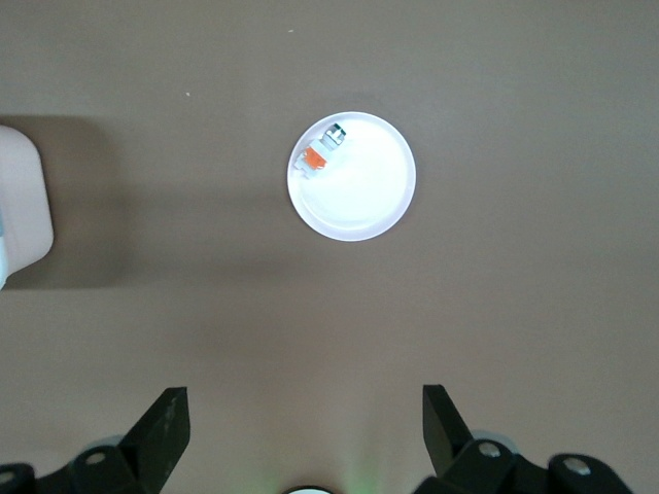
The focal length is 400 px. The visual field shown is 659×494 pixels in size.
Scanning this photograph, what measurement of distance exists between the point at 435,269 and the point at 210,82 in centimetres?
43.2

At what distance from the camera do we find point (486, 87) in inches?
22.24

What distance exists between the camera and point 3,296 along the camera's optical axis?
62.5 cm

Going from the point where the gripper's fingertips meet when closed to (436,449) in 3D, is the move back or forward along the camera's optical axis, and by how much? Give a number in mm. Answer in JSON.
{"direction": "back", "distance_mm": 36}

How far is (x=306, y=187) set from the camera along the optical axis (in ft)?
1.939

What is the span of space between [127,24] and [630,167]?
2.474 feet

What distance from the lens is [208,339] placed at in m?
0.649

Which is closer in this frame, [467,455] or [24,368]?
[467,455]

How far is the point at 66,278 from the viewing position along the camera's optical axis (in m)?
0.620

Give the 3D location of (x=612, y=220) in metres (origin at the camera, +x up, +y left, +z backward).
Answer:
(0.043, -0.437, -0.615)

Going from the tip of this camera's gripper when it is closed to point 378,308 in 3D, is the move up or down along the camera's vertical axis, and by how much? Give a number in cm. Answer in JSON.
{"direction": "down", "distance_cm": 3.6}

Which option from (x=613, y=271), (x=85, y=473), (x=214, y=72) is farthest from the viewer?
(x=613, y=271)

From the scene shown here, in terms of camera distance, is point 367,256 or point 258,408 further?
point 258,408

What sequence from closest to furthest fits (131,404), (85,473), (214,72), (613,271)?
(85,473) < (214,72) < (613,271) < (131,404)

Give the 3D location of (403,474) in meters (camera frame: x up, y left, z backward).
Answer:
(-0.413, -0.130, -0.722)

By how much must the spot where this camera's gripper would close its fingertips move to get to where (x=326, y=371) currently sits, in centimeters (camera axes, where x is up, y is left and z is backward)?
(-14.6, -0.3, -50.4)

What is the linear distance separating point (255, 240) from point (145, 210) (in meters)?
0.170

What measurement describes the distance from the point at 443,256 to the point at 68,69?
605 millimetres

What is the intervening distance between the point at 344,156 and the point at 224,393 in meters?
0.439

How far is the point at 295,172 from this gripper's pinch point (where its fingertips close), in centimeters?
44.9

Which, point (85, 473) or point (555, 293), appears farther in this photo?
point (555, 293)

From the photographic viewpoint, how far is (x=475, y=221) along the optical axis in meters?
0.611

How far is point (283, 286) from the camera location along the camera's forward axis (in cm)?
63.0

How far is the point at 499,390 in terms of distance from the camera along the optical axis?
26.91 inches

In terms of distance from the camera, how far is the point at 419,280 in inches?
24.89

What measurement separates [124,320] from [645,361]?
2.874ft

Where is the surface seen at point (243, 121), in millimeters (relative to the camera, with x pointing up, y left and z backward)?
(182, 126, -570)
